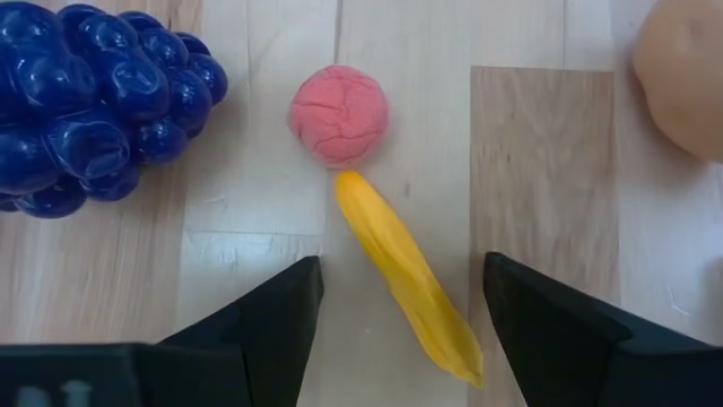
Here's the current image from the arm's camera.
Question: Measure the pink ball at pixel (340,115) to the grapes at pixel (90,102), straight line. Give it in centimeters.
Answer: 5.1 centimeters.

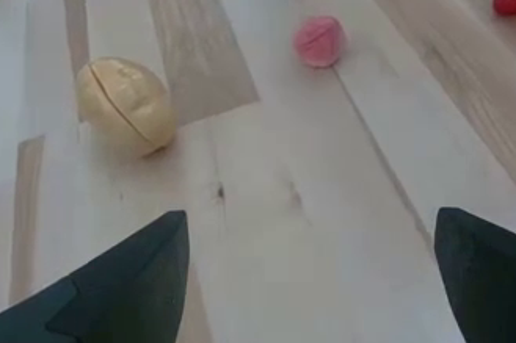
Question: Measure the pale striped wood-plank table at pixel (421,194) to the small pink ball at pixel (320,41), straight line. Give it in centimeters.
Answer: 9.9 centimeters.

